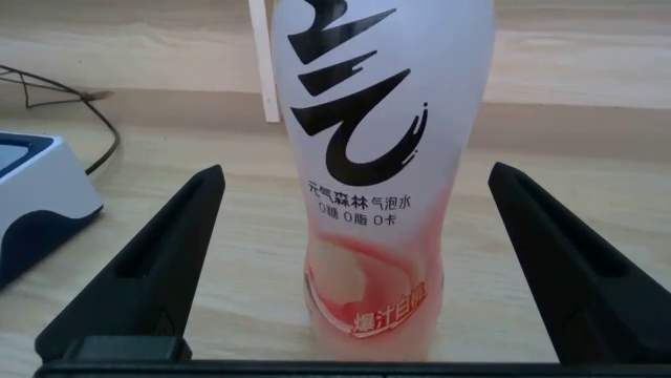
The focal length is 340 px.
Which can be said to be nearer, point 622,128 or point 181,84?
point 622,128

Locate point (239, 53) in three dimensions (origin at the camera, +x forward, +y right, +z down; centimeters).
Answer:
(47.6, -12.8, -18.9)

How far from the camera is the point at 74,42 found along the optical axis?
0.538 m

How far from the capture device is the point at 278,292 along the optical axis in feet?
0.672

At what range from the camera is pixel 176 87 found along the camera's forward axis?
53.5 cm

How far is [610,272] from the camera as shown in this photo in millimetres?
76

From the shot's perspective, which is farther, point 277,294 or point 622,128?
point 622,128

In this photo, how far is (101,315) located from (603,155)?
37.5 centimetres

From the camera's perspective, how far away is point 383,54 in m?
0.075

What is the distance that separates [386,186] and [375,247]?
0.027 m

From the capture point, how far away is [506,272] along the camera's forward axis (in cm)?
20.6

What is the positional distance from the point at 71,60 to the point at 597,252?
719mm

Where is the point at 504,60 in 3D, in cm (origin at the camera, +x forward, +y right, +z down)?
(39.2, 20.0, -14.8)

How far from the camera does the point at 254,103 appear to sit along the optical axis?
0.465m

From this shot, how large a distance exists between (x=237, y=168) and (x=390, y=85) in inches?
10.51

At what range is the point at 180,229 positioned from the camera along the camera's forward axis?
8.9cm

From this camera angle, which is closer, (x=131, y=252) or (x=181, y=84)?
(x=131, y=252)
